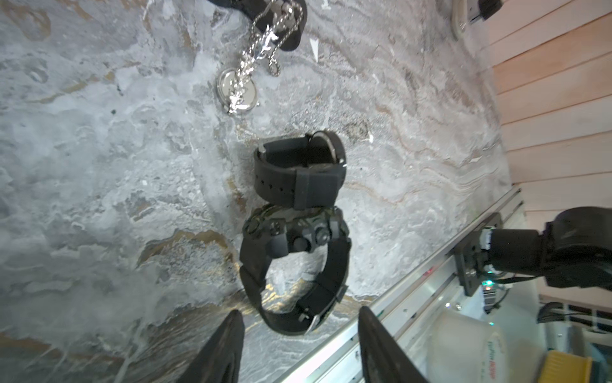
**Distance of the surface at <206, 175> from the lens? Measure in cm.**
12.9 centimeters

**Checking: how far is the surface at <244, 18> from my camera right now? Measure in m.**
0.152 meters

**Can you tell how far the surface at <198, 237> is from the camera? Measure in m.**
0.124 meters

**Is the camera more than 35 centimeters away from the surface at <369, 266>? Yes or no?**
no

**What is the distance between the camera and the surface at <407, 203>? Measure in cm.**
24.5 centimeters

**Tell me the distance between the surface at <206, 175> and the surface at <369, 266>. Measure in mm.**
158 millimeters

